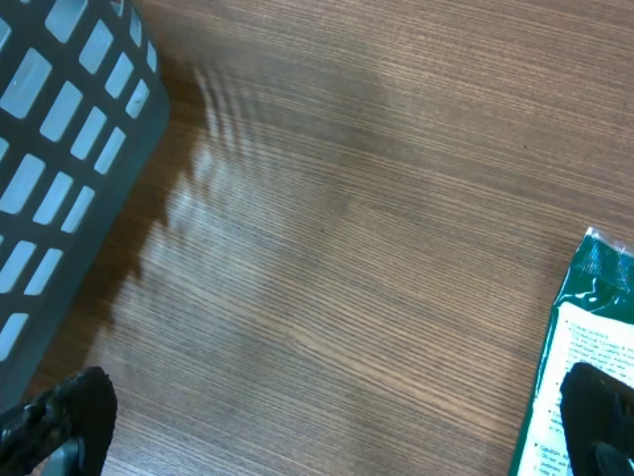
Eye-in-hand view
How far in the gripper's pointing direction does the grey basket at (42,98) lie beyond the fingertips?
about 11.8 centimeters
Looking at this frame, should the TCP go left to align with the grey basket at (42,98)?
yes
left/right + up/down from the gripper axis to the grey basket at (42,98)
12.6 centimeters left; 4.6 centimeters up
